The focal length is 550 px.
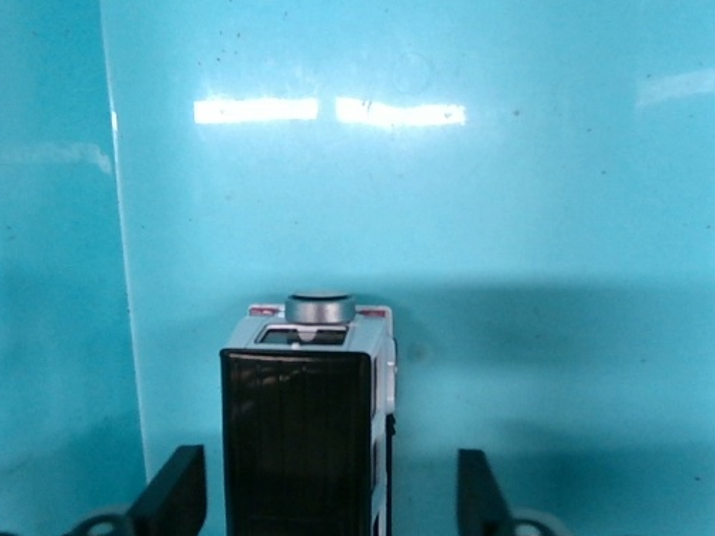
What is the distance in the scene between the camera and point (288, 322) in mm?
168

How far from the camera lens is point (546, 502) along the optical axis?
0.656 feet

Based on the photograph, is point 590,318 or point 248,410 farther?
point 590,318

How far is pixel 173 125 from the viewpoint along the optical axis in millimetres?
199

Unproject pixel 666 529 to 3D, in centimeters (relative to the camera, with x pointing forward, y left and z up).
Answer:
(19.6, -11.3, -9.6)

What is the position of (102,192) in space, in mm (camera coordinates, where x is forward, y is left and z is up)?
(196, 90, 27)

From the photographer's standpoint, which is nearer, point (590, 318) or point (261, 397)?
point (261, 397)

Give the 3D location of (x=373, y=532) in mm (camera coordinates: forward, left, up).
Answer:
(158, -5, -77)

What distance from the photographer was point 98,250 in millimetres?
193

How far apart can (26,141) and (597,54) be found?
0.185 metres

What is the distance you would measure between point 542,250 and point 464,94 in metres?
0.061

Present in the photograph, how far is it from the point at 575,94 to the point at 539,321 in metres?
0.080

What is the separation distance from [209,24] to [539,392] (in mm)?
177

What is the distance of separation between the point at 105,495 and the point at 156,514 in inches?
3.52

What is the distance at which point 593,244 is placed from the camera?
7.48 inches

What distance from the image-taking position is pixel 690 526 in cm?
19.5

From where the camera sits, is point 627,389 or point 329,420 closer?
point 329,420

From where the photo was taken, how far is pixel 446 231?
195 millimetres

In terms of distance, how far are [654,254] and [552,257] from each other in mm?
35

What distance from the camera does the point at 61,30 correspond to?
0.180 metres

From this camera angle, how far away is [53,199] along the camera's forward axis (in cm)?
17.5

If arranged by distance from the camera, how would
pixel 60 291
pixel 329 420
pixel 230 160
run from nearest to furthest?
1. pixel 329 420
2. pixel 60 291
3. pixel 230 160

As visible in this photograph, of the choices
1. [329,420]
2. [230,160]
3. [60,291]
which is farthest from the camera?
[230,160]
